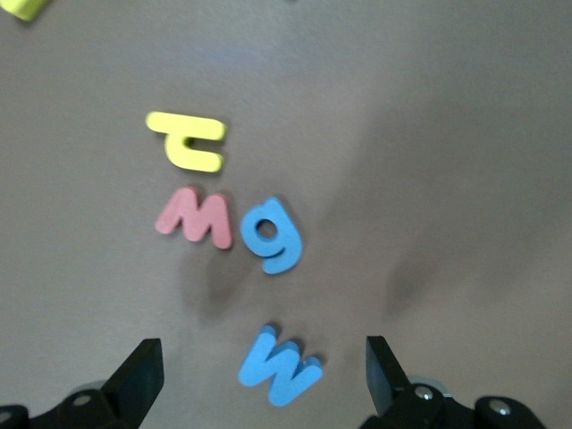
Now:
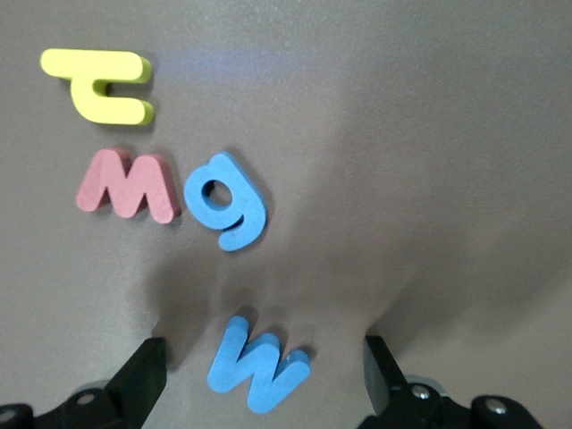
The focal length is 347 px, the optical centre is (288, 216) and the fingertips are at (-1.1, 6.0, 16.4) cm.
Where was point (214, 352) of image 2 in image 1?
[246, 354]
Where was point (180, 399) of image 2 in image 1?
[211, 391]
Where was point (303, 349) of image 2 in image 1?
[318, 356]
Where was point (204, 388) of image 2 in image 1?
[234, 382]
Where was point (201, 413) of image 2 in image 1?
[229, 403]
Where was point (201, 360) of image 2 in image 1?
[234, 359]
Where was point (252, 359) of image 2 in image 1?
[276, 361]
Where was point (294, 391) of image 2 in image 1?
[307, 389]
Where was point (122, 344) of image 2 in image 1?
[171, 344]
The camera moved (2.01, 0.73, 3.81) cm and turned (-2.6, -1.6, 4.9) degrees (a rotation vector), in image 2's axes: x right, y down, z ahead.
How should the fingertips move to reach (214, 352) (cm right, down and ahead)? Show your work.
Same point in image 1: (246, 354)
Lens distortion: small
With the camera's turn undone = (246, 354) rotated by (2.6, 1.6, -4.9) degrees = (267, 338)
Shift in x = 267 - 214 = 53 px
Pixels from centre = 267 - 288 = -21 px
Depth = (focal length * move right - pixels from centre * move ahead) / shift = (347 * 2.01 - (-21) * 3.81) / 53 = (697.47 - (-80.01)) / 53 = 777.48 / 53 = 14.7 cm
Right of the camera = (x - centre x) * depth / focal length = (214 - 288) * 14.7 / 347 = -3.1 cm
Down from the camera = (y - centre y) * depth / focal length = (352 - 216) * 14.7 / 347 = 5.8 cm
Offset = (right, down, depth) - fingertips = (-3.1, 5.8, 14.7) - (-1.1, 6.0, 16.4) = (-2.0, -0.2, -1.7) cm
Between the fingers? maybe
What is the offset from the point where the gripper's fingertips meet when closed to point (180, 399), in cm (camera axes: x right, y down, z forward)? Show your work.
Same point in image 1: (211, 391)
Lens distortion: small
With the camera's turn undone = (211, 391) rotated by (2.6, 1.6, -4.9) degrees = (237, 376)
Shift in x = 237 - 180 = 57 px
Pixels from centre = 237 - 288 = -51 px
Depth = (focal length * move right - pixels from centre * move ahead) / shift = (347 * 2.01 - (-51) * 3.81) / 57 = (697.47 - (-194.31)) / 57 = 891.78 / 57 = 15.6 cm
Right of the camera ≈ -4.9 cm
Down from the camera ≈ 8.4 cm
Offset = (right, down, depth) - fingertips = (-4.9, 8.4, 15.6) - (-1.1, 6.0, 16.4) = (-3.8, 2.4, -0.8) cm
Between the fingers? no
